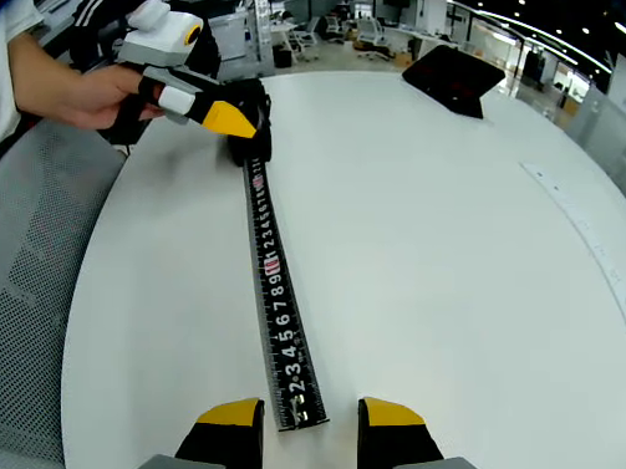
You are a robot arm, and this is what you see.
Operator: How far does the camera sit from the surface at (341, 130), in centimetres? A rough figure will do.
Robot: Close to 32 cm.
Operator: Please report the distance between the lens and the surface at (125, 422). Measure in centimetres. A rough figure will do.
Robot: About 11 cm.
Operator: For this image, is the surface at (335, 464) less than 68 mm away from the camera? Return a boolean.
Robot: false
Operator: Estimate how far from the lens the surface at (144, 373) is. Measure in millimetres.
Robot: The depth is 131 mm.
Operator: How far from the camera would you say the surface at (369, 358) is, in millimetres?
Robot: I'd say 140 mm.
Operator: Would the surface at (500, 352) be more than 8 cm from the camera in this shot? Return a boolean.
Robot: true
